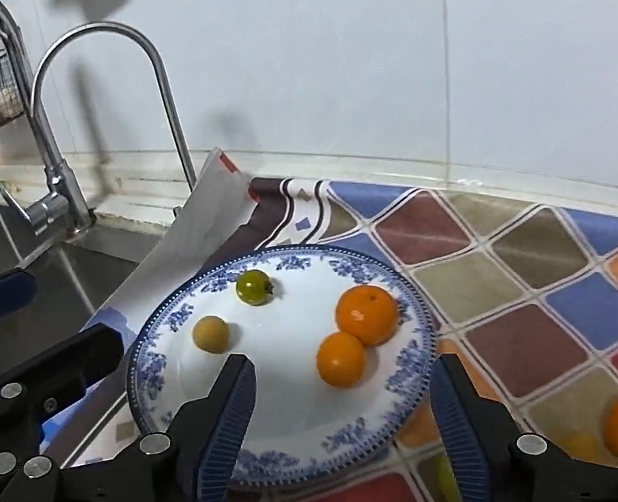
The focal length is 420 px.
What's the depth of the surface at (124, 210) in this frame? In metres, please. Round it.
0.55 metres
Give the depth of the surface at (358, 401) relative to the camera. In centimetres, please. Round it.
24 centimetres
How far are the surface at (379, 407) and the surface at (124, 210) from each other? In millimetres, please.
458 millimetres
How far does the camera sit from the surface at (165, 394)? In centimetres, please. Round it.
27 centimetres
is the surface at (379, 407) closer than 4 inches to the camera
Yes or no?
No
